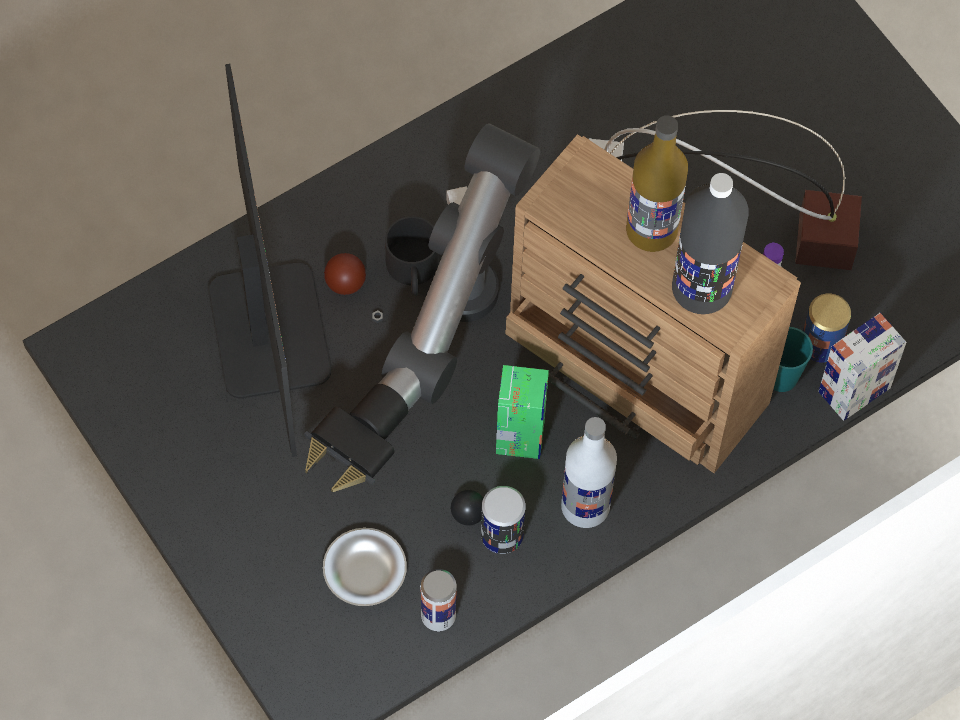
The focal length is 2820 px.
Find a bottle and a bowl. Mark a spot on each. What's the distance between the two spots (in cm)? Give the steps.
Bottle: pixel (589, 477), depth: about 419.6 cm
Bowl: pixel (364, 566), depth: about 433.2 cm
Gap across the image: about 36.9 cm
Depth gap = 433.2 - 419.6 = 13.6 cm
Distance = sqrt(gap across the image^2 + depth gap^2) = sqrt(36.9^2 + 13.6^2) = 39.3 cm
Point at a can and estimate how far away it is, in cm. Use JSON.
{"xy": [438, 600], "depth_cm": 417.4}
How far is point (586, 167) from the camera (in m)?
4.158
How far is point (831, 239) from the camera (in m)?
4.497
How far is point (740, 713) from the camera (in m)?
4.261
